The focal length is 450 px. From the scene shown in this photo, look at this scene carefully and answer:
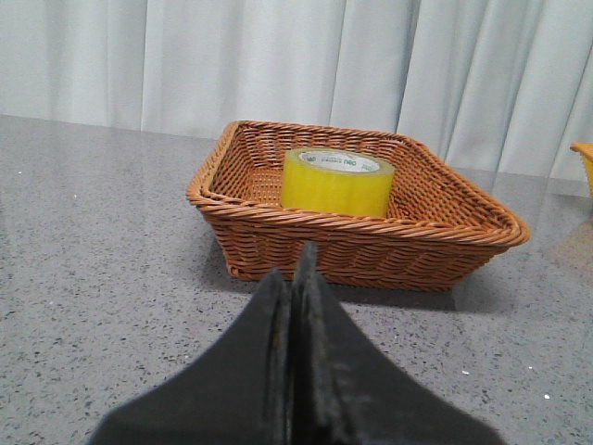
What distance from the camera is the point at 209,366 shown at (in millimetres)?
73

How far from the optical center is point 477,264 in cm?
32.9

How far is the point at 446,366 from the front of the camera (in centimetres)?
27.1

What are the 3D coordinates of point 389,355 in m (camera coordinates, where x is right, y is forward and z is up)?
(0.055, 0.274, -0.092)

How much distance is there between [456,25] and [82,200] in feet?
1.97

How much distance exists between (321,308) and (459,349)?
22.7cm

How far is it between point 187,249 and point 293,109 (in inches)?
17.49

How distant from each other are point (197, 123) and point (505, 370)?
628mm

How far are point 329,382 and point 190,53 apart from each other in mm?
737

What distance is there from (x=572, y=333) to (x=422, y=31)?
21.13 inches

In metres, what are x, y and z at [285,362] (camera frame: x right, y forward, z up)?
(-0.002, 0.093, -0.033)

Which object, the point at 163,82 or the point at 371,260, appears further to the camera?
the point at 163,82

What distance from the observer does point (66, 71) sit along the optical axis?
29.38 inches

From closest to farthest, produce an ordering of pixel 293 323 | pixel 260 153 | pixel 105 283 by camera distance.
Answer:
1. pixel 293 323
2. pixel 105 283
3. pixel 260 153

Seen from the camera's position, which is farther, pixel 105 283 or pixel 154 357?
pixel 105 283

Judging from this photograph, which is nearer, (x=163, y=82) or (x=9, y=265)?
(x=9, y=265)

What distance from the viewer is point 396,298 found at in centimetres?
33.9

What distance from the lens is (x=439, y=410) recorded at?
2.49 inches

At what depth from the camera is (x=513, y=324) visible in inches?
12.78

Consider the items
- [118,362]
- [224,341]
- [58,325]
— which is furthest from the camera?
[58,325]

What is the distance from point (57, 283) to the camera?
0.31 meters

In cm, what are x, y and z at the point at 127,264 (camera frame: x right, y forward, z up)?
(-12.7, 34.2, -4.7)

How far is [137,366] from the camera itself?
241mm
